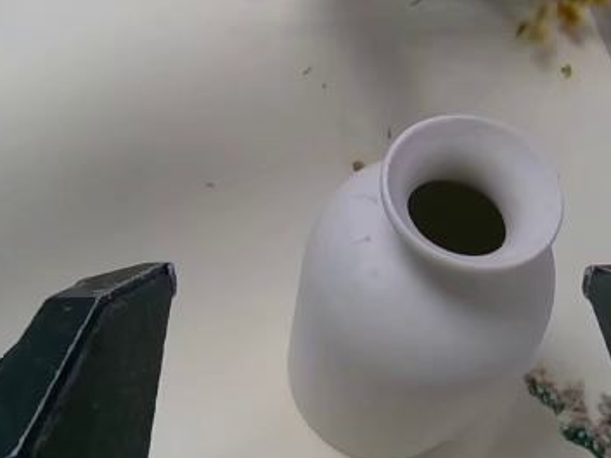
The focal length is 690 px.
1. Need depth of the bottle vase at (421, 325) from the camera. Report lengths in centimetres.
Depth: 18.7 cm.
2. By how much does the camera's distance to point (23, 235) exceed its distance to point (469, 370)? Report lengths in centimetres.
I'd say 12.0 cm.
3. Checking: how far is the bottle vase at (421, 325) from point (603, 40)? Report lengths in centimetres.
Straight line: 32.2 cm.
